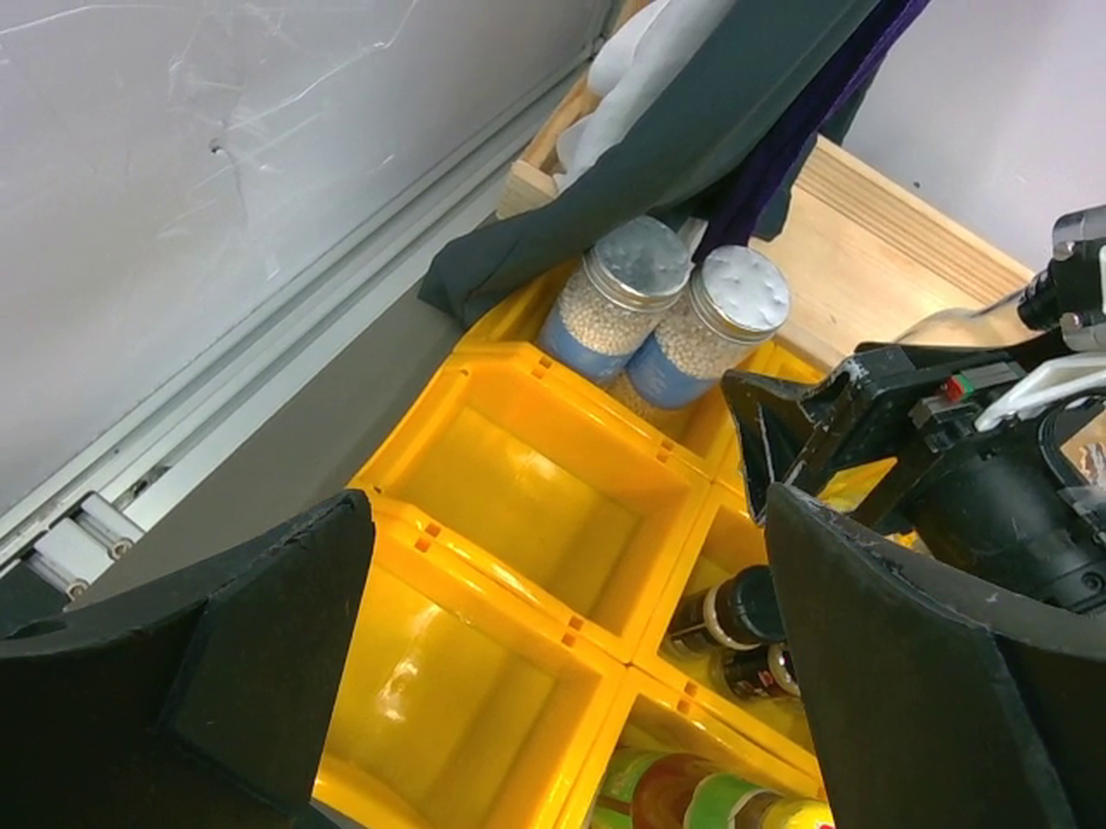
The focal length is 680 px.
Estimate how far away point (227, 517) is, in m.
0.392
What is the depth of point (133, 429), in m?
0.432
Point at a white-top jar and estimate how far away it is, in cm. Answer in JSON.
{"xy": [628, 280], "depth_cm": 34.9}
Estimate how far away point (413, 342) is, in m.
0.471
